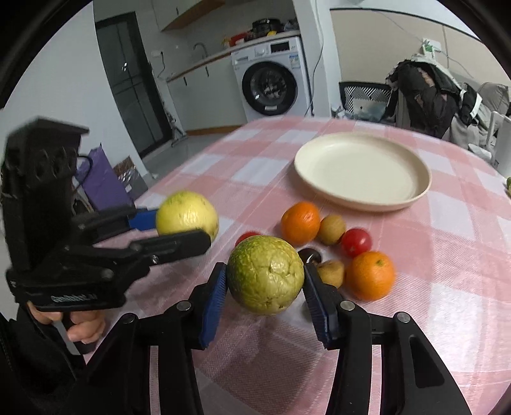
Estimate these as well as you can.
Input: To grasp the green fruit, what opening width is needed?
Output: Maybe 0.040 m.
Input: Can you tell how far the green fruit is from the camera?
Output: That's 0.091 m.
